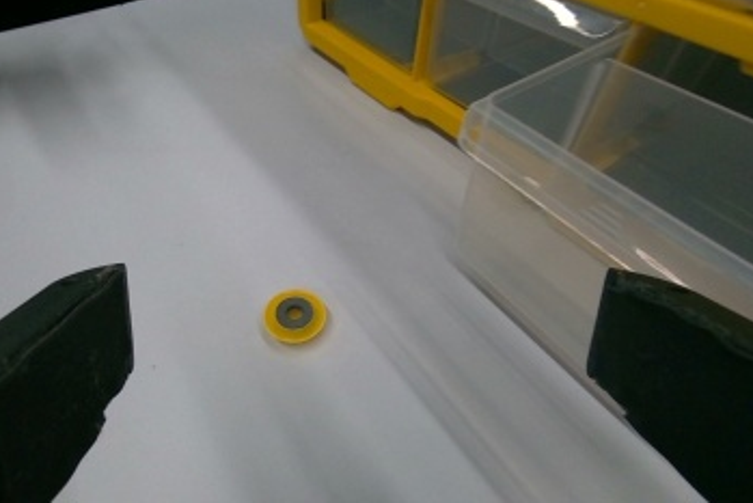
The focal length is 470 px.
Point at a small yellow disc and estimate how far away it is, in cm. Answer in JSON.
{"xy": [294, 309], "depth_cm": 22.9}
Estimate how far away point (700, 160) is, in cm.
17.6
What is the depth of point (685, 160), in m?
0.181
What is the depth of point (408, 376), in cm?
20.6
